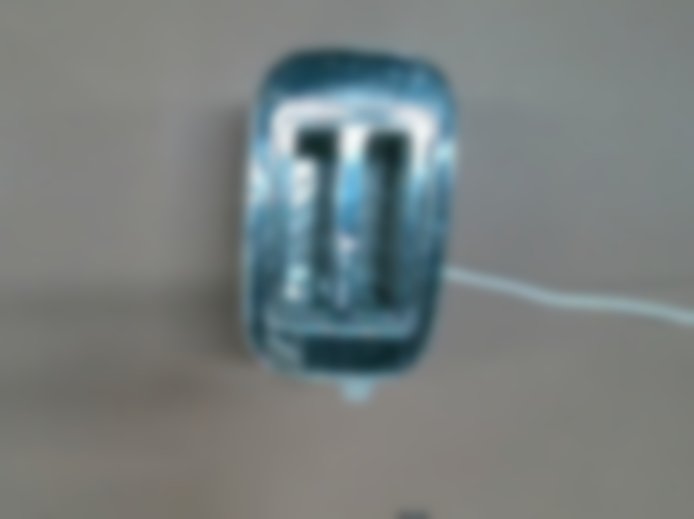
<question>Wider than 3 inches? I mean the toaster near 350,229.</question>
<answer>yes</answer>
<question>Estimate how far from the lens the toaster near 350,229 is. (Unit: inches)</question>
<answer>~17.3 inches</answer>
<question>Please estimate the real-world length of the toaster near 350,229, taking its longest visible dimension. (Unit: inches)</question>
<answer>~9.7 inches</answer>
